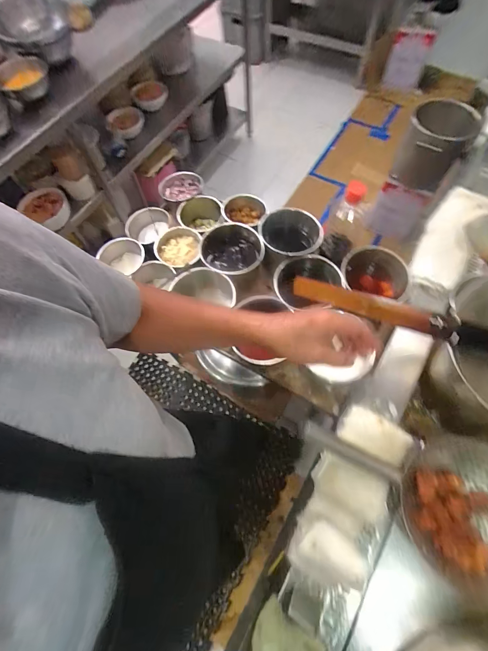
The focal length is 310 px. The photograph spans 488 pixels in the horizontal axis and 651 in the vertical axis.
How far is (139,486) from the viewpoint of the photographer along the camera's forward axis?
1.239 m

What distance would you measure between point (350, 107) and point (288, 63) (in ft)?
2.058

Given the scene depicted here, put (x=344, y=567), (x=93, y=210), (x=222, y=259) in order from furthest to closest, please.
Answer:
1. (x=93, y=210)
2. (x=222, y=259)
3. (x=344, y=567)

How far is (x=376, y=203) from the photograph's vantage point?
143.3 centimetres

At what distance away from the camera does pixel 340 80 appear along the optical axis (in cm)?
202.1

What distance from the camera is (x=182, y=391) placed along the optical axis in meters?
1.358

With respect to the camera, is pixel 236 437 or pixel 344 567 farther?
pixel 236 437

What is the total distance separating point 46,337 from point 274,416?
115.0 centimetres

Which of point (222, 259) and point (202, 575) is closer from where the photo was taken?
point (222, 259)

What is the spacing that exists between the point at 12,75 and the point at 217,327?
1.258 metres

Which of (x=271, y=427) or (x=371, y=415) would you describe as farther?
(x=271, y=427)

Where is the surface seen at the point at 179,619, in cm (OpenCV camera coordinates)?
(-21.5, 98.1, 102.9)

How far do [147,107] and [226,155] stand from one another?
2.053 ft

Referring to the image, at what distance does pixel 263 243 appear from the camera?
0.733 metres

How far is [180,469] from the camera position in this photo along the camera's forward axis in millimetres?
1274

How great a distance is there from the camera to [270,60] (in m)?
1.762

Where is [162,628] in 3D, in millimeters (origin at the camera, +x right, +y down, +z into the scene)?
(-269, 994, 1014)

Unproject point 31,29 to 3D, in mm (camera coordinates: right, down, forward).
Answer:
(-741, -1030, 1076)

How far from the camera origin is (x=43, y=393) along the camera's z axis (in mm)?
181

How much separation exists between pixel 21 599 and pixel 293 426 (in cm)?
115.2

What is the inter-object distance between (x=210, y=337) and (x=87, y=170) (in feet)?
3.853

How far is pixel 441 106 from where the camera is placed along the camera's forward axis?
1.243 meters

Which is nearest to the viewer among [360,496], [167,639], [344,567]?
[344,567]
